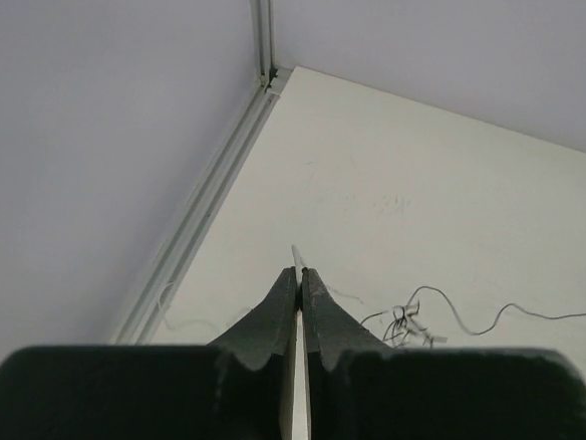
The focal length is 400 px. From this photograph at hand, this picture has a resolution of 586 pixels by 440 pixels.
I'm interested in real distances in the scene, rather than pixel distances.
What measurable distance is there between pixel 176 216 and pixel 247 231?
123mm

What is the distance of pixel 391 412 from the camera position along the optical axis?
0.029 m

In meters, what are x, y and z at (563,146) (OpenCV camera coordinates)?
(0.489, -0.134, 0.694)

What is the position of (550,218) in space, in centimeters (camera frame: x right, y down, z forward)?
(41.5, -0.3, 61.7)

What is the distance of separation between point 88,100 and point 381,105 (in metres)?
0.503

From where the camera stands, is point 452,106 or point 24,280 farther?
point 452,106

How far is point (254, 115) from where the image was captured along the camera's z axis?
2.437 feet

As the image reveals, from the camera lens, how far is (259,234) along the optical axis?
61.3 cm

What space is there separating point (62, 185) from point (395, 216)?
454mm

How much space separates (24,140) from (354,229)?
433mm

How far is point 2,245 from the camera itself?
346mm

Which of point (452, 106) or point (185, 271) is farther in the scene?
point (452, 106)

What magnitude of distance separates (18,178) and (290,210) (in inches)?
14.60

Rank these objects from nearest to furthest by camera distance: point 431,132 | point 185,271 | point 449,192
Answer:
point 185,271, point 449,192, point 431,132

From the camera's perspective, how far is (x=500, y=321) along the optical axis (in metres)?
0.545

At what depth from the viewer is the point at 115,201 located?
48.4 cm

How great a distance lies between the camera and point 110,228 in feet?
1.618

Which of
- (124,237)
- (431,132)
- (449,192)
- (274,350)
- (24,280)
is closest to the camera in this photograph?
(274,350)

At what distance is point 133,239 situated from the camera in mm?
554

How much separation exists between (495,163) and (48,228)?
0.656m

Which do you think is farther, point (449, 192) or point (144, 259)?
point (449, 192)

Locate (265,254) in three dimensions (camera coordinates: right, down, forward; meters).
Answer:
(-0.042, 0.053, 0.597)

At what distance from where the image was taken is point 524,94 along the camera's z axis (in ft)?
2.130
